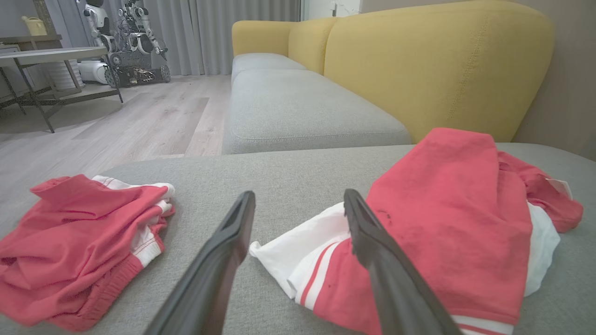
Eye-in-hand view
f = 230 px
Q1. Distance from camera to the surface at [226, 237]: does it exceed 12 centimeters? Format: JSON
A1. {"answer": false}

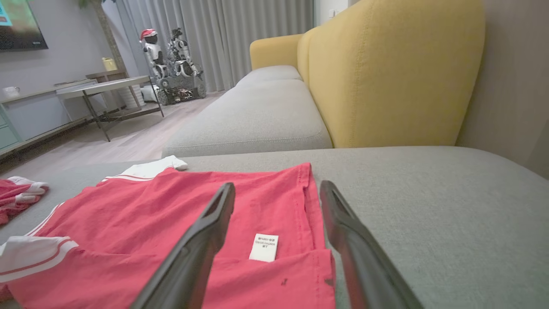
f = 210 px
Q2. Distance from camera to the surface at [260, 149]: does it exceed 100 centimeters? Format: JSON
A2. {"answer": false}

